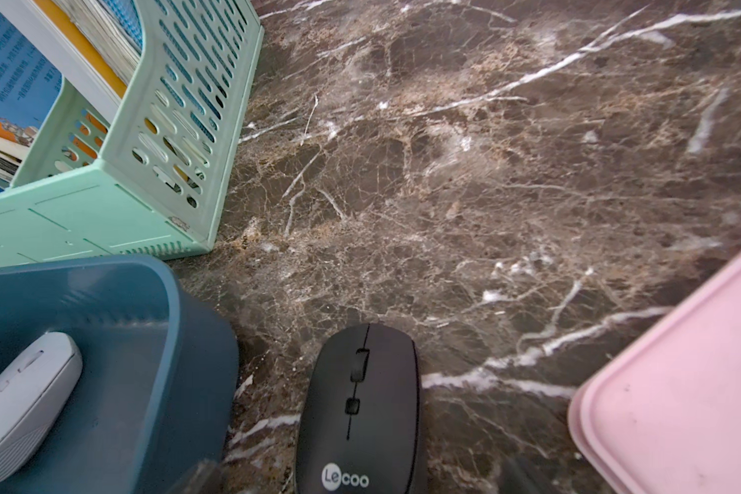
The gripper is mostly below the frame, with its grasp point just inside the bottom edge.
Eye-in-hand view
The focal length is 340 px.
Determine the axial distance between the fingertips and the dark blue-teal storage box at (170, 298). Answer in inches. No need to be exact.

~3 in.

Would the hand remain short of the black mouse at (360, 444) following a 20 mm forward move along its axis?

Yep.

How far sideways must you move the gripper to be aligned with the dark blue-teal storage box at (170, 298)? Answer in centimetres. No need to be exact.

Left by 9 cm.

